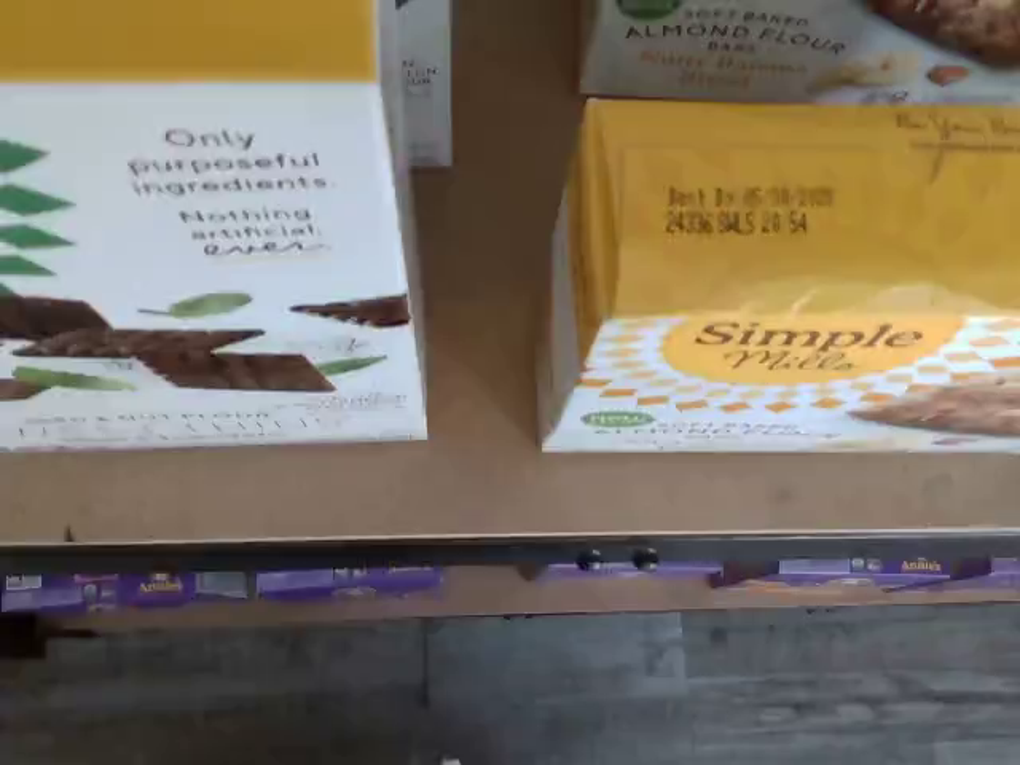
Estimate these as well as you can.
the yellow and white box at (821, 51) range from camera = 30.4 cm
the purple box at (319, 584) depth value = 72.2 cm
